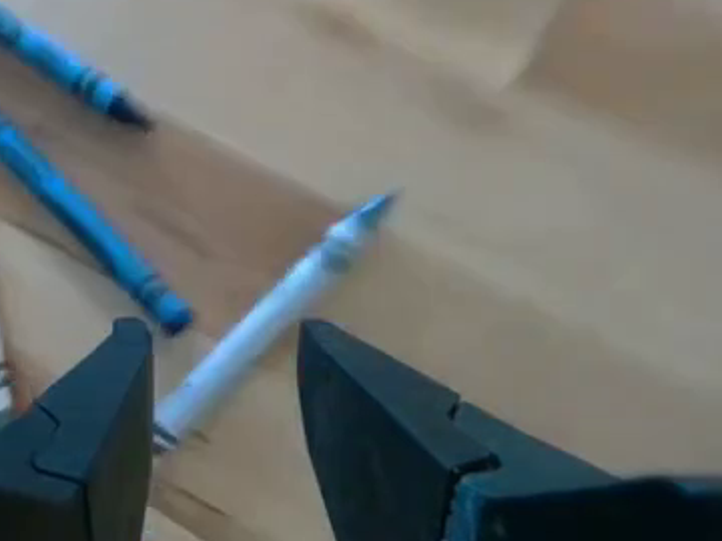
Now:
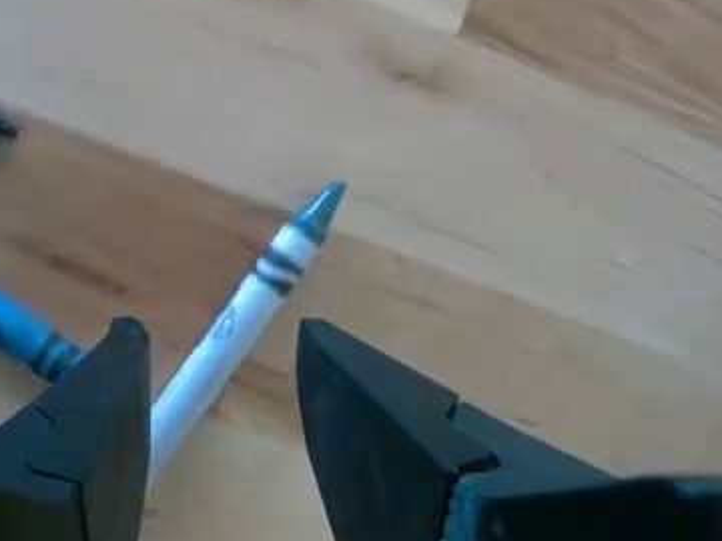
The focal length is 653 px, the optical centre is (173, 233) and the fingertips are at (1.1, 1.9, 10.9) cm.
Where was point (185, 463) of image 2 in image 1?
[239, 399]
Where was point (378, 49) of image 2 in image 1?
[439, 92]
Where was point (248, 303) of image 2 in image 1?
[303, 277]
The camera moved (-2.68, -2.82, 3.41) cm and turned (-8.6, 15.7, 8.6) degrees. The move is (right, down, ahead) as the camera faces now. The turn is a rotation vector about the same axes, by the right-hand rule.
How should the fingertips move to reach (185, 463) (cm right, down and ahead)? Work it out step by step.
In image 1: (239, 399)
Lens distortion: small
Corrected for the turn = (239, 399) rotated by (8.6, -15.7, -8.6) degrees = (76, 300)
Disparity in y = 300 − 463 = -163 px
Pixels from centre = 300 − 233 = 67 px
Depth = (focal length × move down − pixels from centre × move ahead) ÷ disparity = (653 × (-2.82) − 67 × 3.41) ÷ (-163) = (-1841.46 − 228.47) ÷ (-163) = -2069.93 ÷ (-163) = 12.7 cm
Right of the camera = (x − centre x) × depth ÷ focal length = (185 − 173) × 12.7 ÷ 653 = 0.2 cm
Down from the camera = (y − centre y) × depth ÷ focal length = (463 − 233) × 12.7 ÷ 653 = 4.5 cm
From the fingertips = (right, down, depth) − fingertips = (0.2, 4.5, 12.7) − (1.1, 1.9, 10.9) = (-0.9, 2.6, 1.8) cm
Is that point where the fingertips would close? no
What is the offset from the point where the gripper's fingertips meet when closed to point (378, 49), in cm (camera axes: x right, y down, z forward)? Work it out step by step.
In image 1: (439, 92)
Lens distortion: small
Corrected for the turn = (439, 92) rotated by (8.6, -15.7, -8.6) degrees = (225, -27)
Disparity in x = 225 − 378 = -153 px
Pixels from centre = 225 − 173 = 52 px
Depth = (focal length × move right − pixels from centre × move ahead) ÷ disparity = (653 × (-2.68) − 52 × 3.41) ÷ (-153) = (-1750.04 − 177.32) ÷ (-153) = -1927.36 ÷ (-153) = 12.6 cm
Right of the camera = (x − centre x) × depth ÷ focal length = (378 − 173) × 12.6 ÷ 653 = 4.0 cm
Down from the camera = (y − centre y) × depth ÷ focal length = (49 − 233) × 12.6 ÷ 653 = -3.6 cm
From the fingertips = (right, down, depth) − fingertips = (4.0, -3.6, 12.6) − (1.1, 1.9, 10.9) = (2.9, -5.5, 1.7) cm
Is that point where the fingertips would close? no
